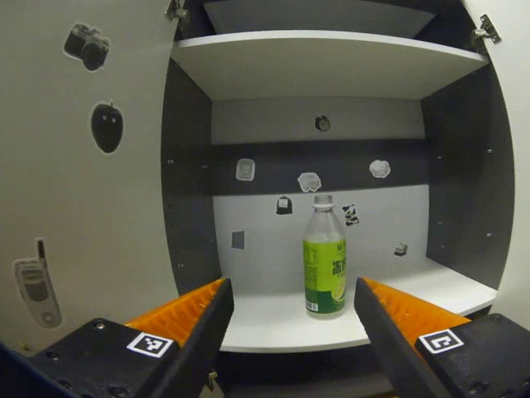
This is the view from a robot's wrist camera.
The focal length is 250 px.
width across the bottle at pixel (326, 237) ... 2.2 inches
